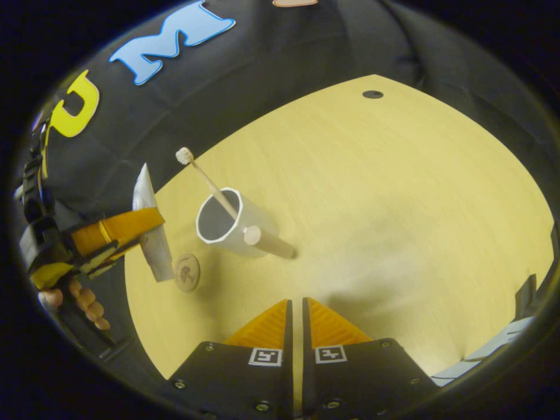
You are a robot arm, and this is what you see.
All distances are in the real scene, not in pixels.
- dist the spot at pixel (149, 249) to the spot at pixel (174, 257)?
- 0.221 m
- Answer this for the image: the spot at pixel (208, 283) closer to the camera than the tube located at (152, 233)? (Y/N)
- N
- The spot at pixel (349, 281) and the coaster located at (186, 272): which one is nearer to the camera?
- The spot at pixel (349, 281)
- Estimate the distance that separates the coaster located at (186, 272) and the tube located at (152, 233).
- 0.193 m
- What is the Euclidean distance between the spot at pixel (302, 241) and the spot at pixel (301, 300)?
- 0.094 m
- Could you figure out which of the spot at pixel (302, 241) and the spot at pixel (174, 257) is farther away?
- The spot at pixel (174, 257)
